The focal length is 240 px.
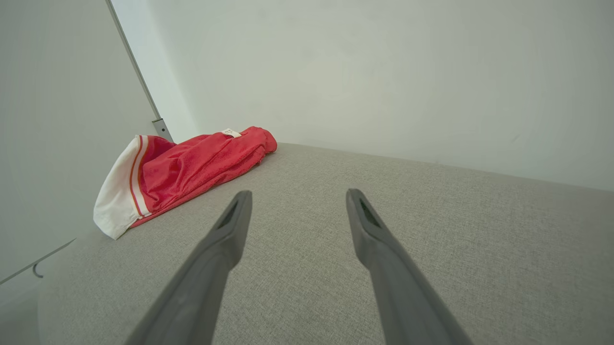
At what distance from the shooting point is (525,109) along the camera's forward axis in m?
0.375

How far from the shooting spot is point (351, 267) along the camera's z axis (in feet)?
0.687

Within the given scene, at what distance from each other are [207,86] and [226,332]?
90.3 centimetres

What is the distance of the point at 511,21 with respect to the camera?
1.103ft

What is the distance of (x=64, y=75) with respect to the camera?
2.392ft

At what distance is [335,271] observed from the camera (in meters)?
0.210

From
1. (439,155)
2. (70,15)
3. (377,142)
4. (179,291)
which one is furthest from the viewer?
(70,15)

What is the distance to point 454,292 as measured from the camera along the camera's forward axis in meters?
0.174

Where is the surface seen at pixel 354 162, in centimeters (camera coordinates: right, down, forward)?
(7.8, -4.8, 38.9)

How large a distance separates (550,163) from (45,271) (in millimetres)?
849

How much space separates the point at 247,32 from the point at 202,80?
32.0cm

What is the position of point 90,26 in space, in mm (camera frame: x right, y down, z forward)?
(-733, -558, 744)

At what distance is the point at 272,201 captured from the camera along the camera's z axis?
322 millimetres

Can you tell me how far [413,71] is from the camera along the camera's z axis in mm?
450

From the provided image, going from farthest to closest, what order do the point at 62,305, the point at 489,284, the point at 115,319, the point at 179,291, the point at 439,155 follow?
1. the point at 439,155
2. the point at 62,305
3. the point at 115,319
4. the point at 489,284
5. the point at 179,291

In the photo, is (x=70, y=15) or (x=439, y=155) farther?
(x=70, y=15)

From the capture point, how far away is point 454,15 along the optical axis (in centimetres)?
37.5

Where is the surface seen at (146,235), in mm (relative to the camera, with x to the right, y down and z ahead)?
(-230, 62, 330)

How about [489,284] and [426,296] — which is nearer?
[426,296]

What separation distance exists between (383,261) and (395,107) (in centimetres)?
50.0

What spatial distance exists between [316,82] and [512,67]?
1.273 feet

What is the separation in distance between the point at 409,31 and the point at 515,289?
1.476 feet

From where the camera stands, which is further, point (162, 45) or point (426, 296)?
point (162, 45)
